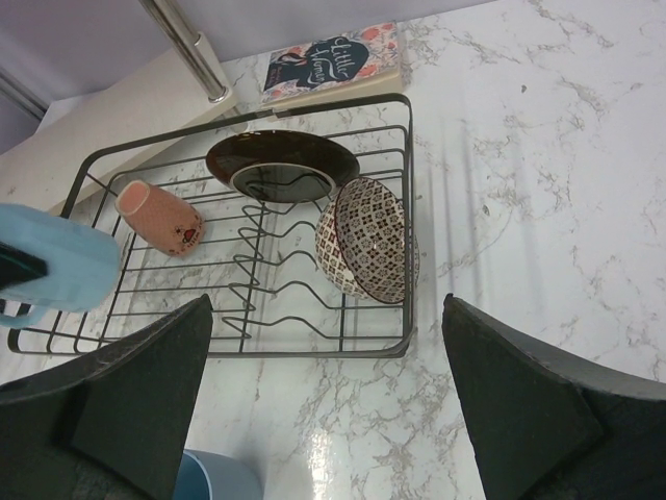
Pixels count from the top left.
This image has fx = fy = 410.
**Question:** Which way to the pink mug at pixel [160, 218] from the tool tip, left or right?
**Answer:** left

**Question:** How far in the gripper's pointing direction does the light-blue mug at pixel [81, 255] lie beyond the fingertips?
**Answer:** 142 millimetres

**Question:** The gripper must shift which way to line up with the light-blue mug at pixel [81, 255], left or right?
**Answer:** left

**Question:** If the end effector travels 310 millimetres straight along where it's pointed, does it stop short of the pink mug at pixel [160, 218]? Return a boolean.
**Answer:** false

